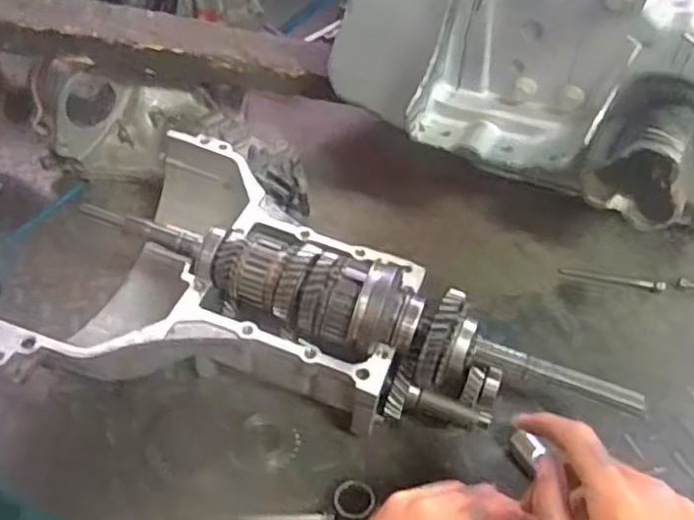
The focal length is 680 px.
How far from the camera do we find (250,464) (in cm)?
55.5

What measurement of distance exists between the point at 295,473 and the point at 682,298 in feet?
1.39

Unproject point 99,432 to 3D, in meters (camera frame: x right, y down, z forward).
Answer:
(-0.211, 0.146, 0.591)

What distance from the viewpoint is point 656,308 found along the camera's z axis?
695 millimetres

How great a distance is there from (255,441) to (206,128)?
402mm

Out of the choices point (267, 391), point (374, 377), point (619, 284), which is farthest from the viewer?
point (619, 284)

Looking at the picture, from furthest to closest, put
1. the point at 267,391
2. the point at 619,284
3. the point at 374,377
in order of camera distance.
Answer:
the point at 619,284, the point at 267,391, the point at 374,377

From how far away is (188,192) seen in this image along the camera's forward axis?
0.71m

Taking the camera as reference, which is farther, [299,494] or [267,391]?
[267,391]

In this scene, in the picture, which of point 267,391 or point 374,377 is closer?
point 374,377

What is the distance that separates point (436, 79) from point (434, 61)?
0.03 m

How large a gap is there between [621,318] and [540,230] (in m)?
0.15

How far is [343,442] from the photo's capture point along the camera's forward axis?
0.58m

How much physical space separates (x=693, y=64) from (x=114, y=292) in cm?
59.4

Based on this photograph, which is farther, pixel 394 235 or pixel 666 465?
pixel 394 235

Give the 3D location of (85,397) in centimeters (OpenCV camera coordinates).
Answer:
(-23.6, 12.3, 62.2)

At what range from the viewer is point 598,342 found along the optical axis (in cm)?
67.4

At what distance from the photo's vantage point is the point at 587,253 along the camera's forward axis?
0.75 m

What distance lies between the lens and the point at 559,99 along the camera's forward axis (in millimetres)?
607

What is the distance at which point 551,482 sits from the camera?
398mm

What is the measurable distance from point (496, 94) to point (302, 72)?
0.959ft

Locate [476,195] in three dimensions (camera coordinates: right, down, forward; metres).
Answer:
(0.157, -0.079, 0.824)

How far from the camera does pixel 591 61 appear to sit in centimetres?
57.9
